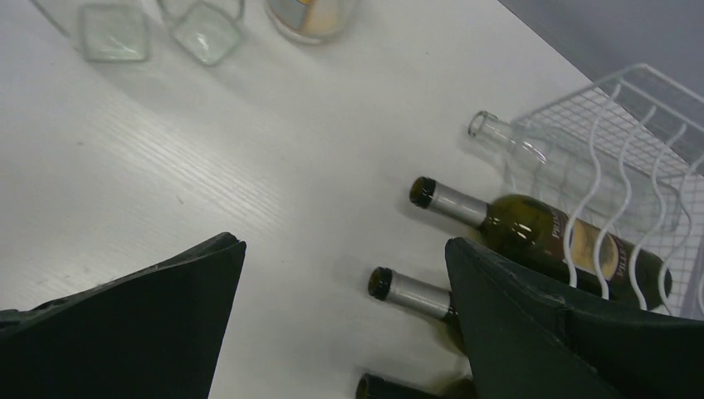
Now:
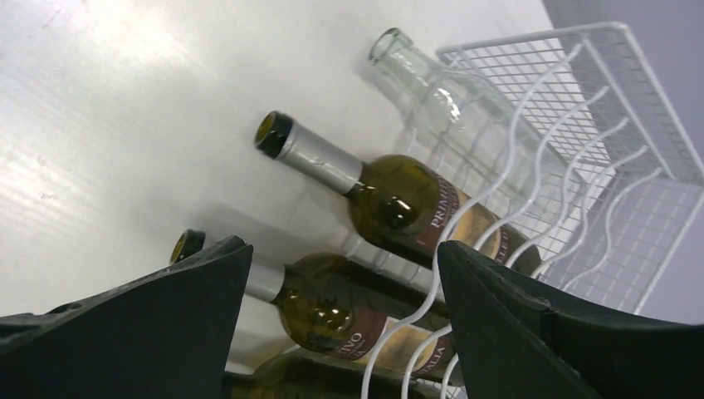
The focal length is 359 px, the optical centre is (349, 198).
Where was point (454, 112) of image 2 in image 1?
[541, 156]
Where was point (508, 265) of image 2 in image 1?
[631, 262]
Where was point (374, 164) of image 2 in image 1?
[494, 203]
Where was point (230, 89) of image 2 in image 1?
[381, 175]
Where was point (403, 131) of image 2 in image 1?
[503, 184]
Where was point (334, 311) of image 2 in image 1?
hidden
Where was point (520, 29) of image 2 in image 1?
[570, 92]
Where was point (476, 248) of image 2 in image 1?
[597, 248]
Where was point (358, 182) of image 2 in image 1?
[487, 216]
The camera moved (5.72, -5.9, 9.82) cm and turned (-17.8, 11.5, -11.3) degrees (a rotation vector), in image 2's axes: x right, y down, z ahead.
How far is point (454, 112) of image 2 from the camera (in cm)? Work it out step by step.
In image 1: (541, 156)
Lens distortion: small
Corrected for the turn = (541, 156) rotated by (17.8, -11.5, 11.3) degrees = (481, 77)
Disparity in y = 77 - 112 = -35 px
Pixels from centre = 77 - 198 = -121 px
Depth = (focal length * move down - pixels from centre * move ahead) / disparity = (359 * (-5.9) - (-121) * 9.82) / (-35) = (-2118.1 - (-1188.22)) / (-35) = -929.88 / (-35) = 26.6 cm
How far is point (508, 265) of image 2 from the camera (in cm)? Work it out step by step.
In image 1: (631, 262)
Lens distortion: small
Corrected for the turn = (631, 262) rotated by (17.8, -11.5, 11.3) degrees = (519, 189)
Disparity in y = 189 - 265 = -76 px
Pixels from centre = 189 - 198 = -9 px
Depth = (focal length * move down - pixels from centre * move ahead) / disparity = (359 * (-5.9) - (-9) * 9.82) / (-76) = (-2118.1 - (-88.38)) / (-76) = -2029.72 / (-76) = 26.7 cm
